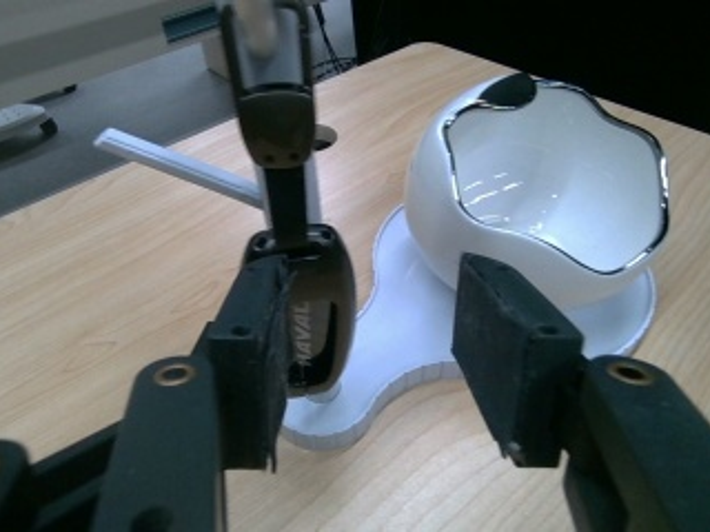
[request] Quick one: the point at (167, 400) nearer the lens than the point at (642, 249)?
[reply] yes
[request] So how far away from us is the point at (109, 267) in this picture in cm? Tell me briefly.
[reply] 33.0 cm, roughly.
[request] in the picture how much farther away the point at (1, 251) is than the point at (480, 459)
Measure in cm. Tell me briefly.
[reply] The point at (1, 251) is farther by 11.0 cm.
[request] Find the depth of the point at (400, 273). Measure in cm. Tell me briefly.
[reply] Close to 30.4 cm.
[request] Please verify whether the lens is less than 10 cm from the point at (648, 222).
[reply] no
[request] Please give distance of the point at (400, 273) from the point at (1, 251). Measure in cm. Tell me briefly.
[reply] About 29.7 cm apart.
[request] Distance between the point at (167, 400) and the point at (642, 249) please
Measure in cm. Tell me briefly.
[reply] About 24.5 cm.
